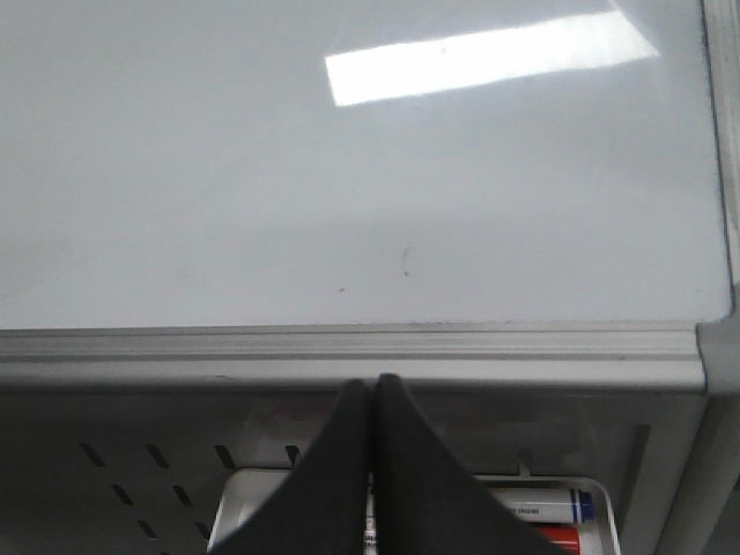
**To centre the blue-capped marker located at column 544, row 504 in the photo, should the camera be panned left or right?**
Right.

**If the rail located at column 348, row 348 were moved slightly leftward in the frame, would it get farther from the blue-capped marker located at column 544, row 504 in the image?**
Yes.

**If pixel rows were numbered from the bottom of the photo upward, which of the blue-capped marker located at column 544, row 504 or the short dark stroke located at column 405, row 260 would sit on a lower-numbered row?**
The blue-capped marker.

